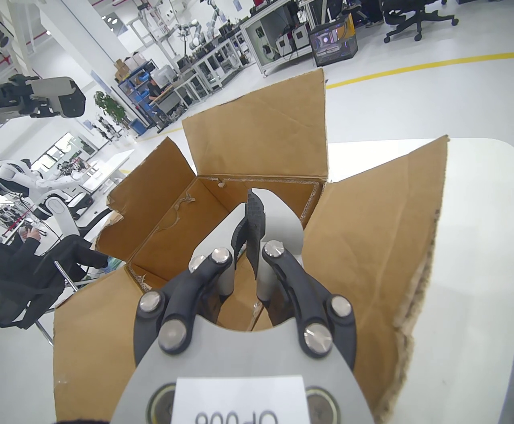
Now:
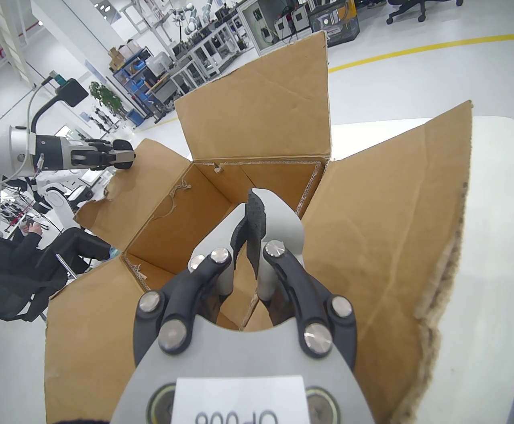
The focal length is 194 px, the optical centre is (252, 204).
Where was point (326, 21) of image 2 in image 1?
[325, 39]
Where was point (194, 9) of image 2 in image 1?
[199, 25]
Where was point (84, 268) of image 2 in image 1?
[81, 276]
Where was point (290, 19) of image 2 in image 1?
[291, 37]
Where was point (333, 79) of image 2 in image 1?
[332, 95]
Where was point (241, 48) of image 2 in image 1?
[244, 63]
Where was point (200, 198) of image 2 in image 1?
[203, 211]
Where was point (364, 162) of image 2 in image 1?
[356, 187]
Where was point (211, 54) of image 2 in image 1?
[214, 68]
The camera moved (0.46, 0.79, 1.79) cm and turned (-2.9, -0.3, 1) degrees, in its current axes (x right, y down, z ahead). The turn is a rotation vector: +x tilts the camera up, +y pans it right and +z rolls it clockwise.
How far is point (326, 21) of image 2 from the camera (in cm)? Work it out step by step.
In image 1: (325, 39)
Lens distortion: too large to triangulate
Estimated depth ≈ 204.4 cm
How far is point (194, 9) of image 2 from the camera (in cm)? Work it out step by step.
In image 1: (199, 25)
Lens distortion: too large to triangulate
Estimated depth ≈ 367.8 cm
